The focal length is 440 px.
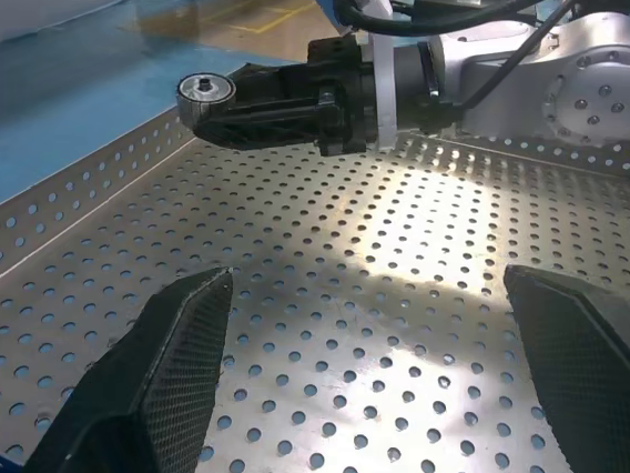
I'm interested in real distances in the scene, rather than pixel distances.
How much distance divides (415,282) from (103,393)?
0.736ft

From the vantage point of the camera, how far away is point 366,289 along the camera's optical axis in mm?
259

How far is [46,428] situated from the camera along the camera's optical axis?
187 mm

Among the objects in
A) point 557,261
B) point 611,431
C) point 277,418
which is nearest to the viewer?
point 611,431

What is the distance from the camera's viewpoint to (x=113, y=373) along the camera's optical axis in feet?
0.208

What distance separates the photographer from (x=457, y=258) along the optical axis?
11.24 inches

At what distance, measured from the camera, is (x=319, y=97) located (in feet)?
0.773

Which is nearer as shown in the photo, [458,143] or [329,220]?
[329,220]

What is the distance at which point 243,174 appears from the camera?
13.97 inches

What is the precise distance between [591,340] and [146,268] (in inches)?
9.62

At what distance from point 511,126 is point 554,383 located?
183mm

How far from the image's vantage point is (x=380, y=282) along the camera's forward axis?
10.38 inches

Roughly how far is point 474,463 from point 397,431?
0.111 feet

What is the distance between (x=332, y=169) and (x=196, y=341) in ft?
0.992

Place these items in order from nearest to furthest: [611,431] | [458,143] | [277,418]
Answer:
[611,431]
[277,418]
[458,143]

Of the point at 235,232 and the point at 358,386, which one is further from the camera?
the point at 235,232

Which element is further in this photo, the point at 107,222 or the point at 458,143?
the point at 458,143

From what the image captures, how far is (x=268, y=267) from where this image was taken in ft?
0.885

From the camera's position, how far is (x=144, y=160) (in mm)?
345

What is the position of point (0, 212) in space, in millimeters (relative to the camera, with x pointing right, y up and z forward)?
(-177, 13, 245)

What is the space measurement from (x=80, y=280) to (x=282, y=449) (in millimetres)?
156

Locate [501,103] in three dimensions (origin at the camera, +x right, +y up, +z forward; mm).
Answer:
(97, 69, 223)

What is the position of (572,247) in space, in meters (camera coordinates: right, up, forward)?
(0.181, -0.008, 0.299)
